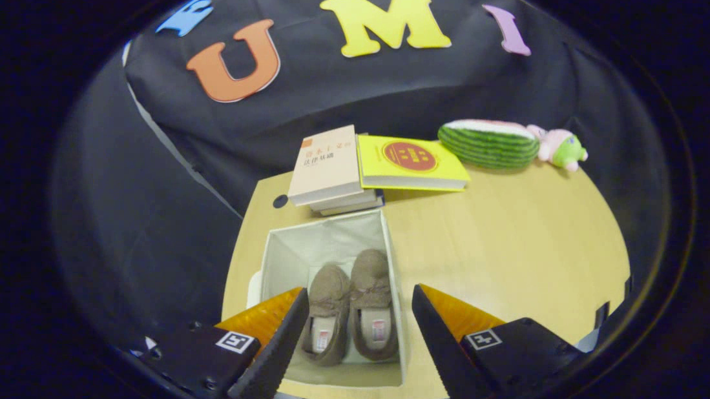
How far into the scene is the wooden table at x=519, y=243, counting from the camera? Give it in centimetres. Tell me briefly.
33.9cm, roughly.
Which one is deeper in the image, the point at x=196, y=145 or the watermelon plush at x=487, y=143? Tell me briefly.
I'd go with the point at x=196, y=145.
The watermelon plush at x=487, y=143 is how far from the point at x=196, y=145? Give it in centimetres. Tell me briefly.
Approximately 100.7cm.
What distance separates the point at x=503, y=298 from the camera? Give it in centimetres. Tell me briefly.
It's about 27.3cm away.
